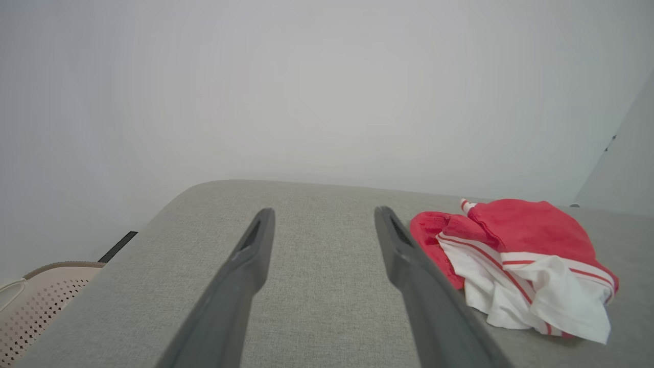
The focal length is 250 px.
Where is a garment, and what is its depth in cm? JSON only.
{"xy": [521, 261], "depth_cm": 25.2}
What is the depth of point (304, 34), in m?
0.517
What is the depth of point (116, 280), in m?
0.300
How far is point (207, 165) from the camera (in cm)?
66.9
